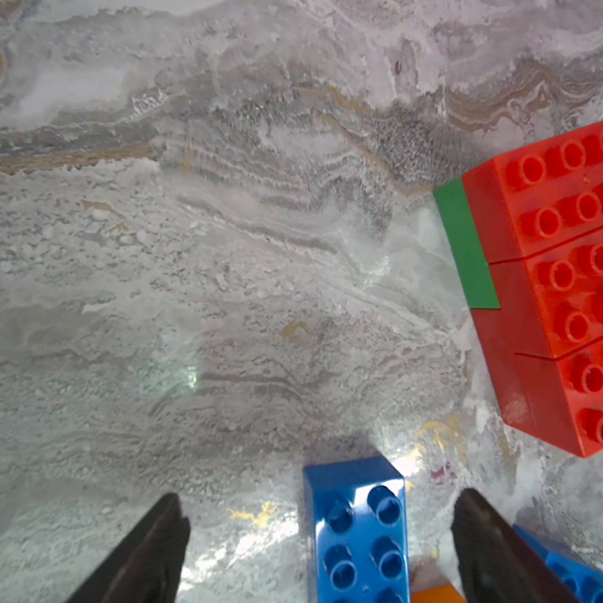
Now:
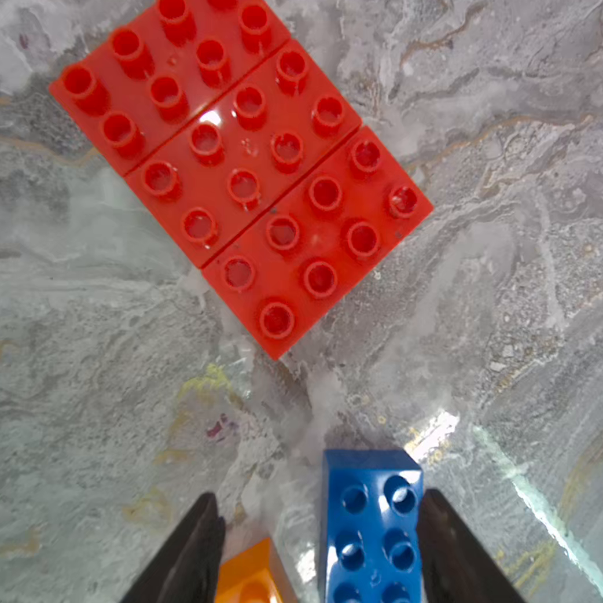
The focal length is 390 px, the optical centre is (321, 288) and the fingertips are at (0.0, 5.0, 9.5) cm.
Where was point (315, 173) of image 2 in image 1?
out of view
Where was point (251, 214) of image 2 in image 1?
out of view
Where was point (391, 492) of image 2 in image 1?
[591, 591]
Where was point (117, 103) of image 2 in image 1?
[546, 197]
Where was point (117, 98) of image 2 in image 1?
[547, 192]
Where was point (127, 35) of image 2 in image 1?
[574, 148]
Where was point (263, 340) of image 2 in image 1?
[592, 440]
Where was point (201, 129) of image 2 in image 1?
[600, 247]
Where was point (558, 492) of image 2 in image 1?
out of view
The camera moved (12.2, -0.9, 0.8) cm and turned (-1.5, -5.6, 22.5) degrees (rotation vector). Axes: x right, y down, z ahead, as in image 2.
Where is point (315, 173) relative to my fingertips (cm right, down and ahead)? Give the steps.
Same point in image 1: out of view, so can't triangulate
Depth ≈ 11.3 cm
Right of the camera ≈ -0.2 cm
Down from the camera ≈ -3.1 cm
From the fingertips = (right, down, depth) − fingertips = (-0.2, -3.1, 11.3) − (0.0, 5.0, 9.5) = (-0.2, -8.1, 1.8) cm
Between the fingers? no
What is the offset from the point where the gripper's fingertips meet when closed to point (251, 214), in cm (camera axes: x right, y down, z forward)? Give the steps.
Same point in image 1: out of view, so can't triangulate
Depth ≈ 11.1 cm
Right of the camera = (x − centre x) × depth ÷ focal length = (251 − 321) × 11.1 ÷ 390 = -2.0 cm
Down from the camera = (y − centre y) × depth ÷ focal length = (214 − 288) × 11.1 ÷ 390 = -2.1 cm
From the fingertips = (right, down, depth) − fingertips = (-2.0, -2.1, 11.1) − (0.0, 5.0, 9.5) = (-2.0, -7.1, 1.6) cm
Between the fingers? no
